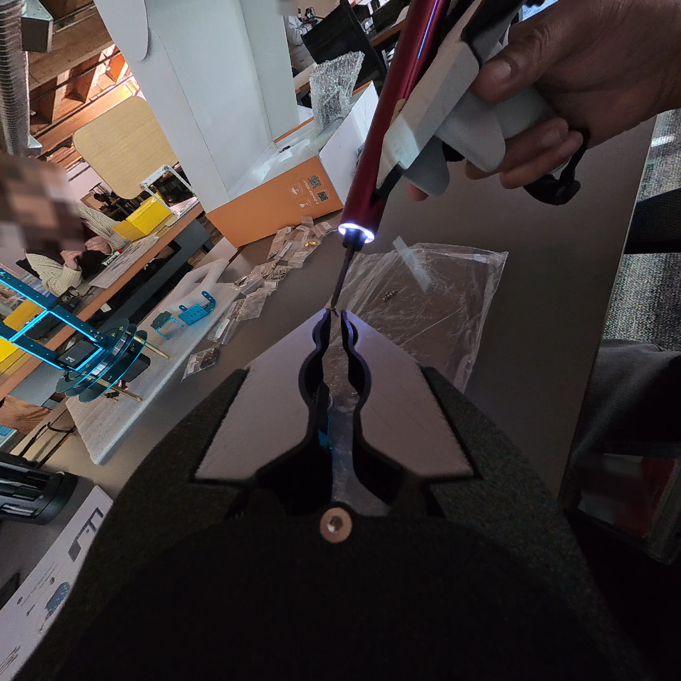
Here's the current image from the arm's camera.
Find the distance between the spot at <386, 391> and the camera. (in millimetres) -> The depth is 86mm.
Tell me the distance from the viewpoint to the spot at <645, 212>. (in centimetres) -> 29.7cm from the camera.
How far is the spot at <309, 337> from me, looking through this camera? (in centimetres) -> Estimated at 11.1cm.
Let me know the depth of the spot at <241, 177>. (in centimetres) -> The camera is 63.1cm from the spot at <241, 177>.
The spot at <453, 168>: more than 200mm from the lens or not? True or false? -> true
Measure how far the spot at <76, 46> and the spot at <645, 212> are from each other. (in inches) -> Approximately 287.3in.
